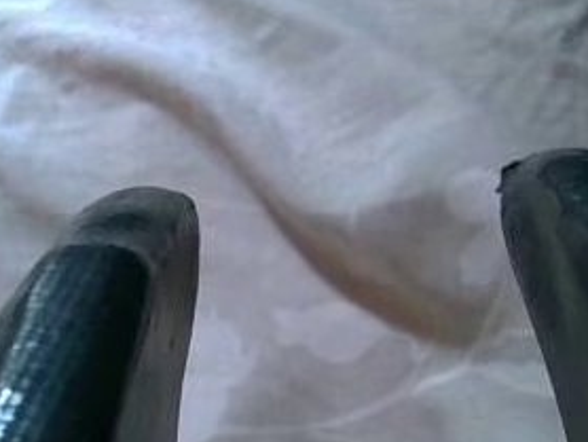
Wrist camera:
### What distance is pixel 383,189 from the camera at?
1: 0.028m
2: 0.120m
3: 0.246m
4: 0.058m
3

### From the camera's point of view, is pixel 540,87 more than 0.12m away?
1: Yes
2: No
1

### Estimate the camera's range to pixel 565,240.
1: 0.354m
2: 0.136m
3: 0.084m
4: 0.219m
3

### What distance separates pixel 125,146 from the camera?
1: 0.211m
2: 0.442m
3: 0.306m
3

### Quick one: depth of pixel 176,41?
1: 0.333m
2: 0.713m
3: 3.283m
4: 1.530m
1

